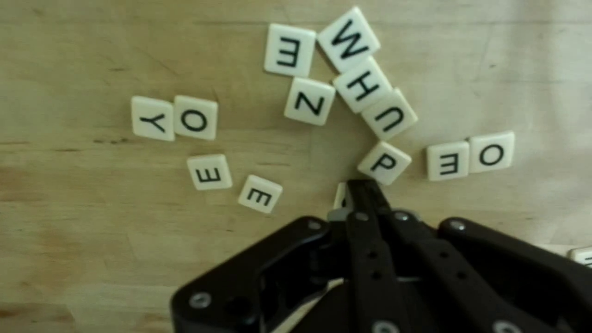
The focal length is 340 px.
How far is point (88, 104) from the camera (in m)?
0.156
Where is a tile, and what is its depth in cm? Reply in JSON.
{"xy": [348, 40], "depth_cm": 13.2}
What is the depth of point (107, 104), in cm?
15.6
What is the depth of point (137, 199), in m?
0.185
